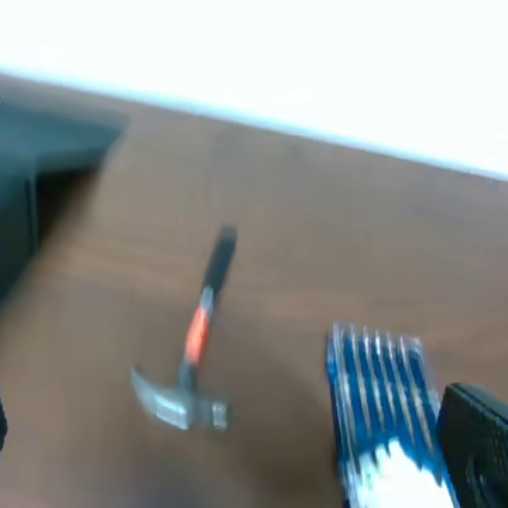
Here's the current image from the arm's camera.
Question: Estimate how much forward motion is left before the fingertips draw level with the hammer.
Answer: The hammer is 13.8 centimetres ahead.

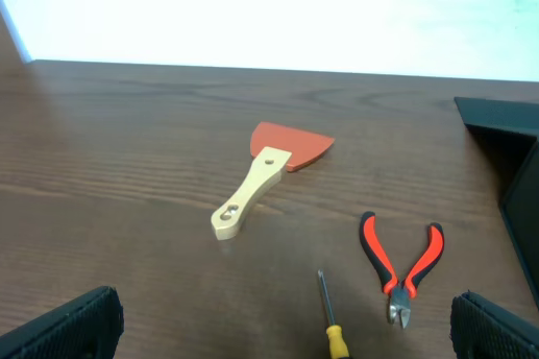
Question: Estimate how much forward motion is left before the fingertips draw level with the screwdriver.
Answer: The screwdriver is 7.7 centimetres ahead.

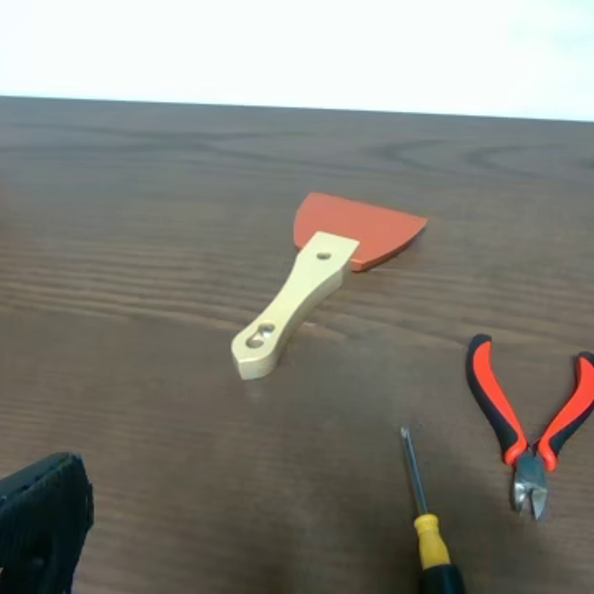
Question: Estimate how much forward motion is left before the fingertips draw level with the orange scraper.
Answer: The orange scraper is 29.7 centimetres ahead.

